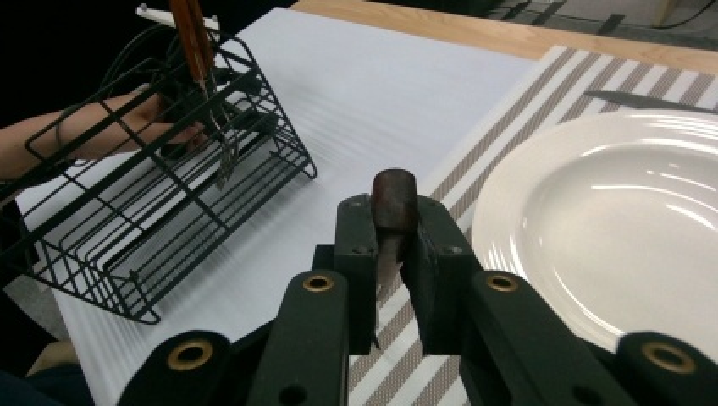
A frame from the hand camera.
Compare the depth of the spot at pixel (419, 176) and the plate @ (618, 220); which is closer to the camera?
plate @ (618, 220)

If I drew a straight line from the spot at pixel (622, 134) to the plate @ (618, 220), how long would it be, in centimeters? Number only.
6.5

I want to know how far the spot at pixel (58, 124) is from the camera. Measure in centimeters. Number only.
35.0

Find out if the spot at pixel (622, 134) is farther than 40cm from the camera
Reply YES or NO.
NO

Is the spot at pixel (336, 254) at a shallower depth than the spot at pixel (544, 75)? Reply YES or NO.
YES

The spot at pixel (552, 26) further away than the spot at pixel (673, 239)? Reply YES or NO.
YES

